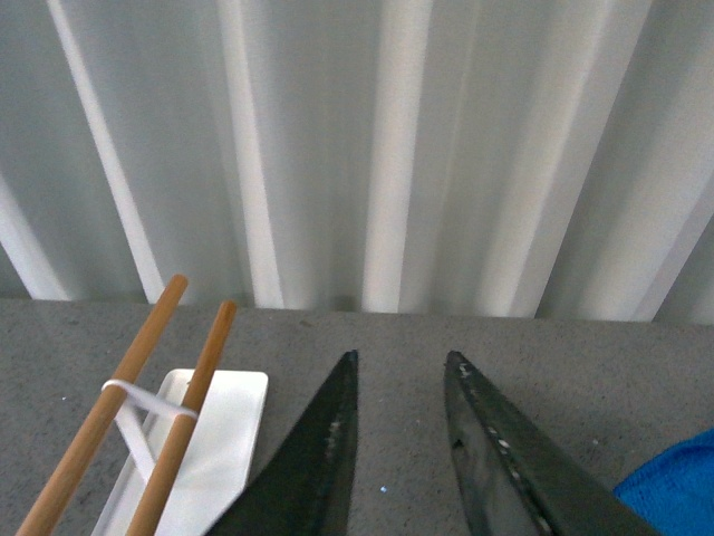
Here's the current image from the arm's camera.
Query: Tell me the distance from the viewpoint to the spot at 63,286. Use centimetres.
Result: 56.7cm
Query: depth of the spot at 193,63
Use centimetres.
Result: 44.1cm
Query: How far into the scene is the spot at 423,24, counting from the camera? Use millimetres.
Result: 373mm
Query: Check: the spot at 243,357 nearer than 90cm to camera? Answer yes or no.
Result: Yes
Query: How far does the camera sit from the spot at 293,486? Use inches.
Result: 2.4in
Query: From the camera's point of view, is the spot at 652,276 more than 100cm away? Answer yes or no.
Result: No
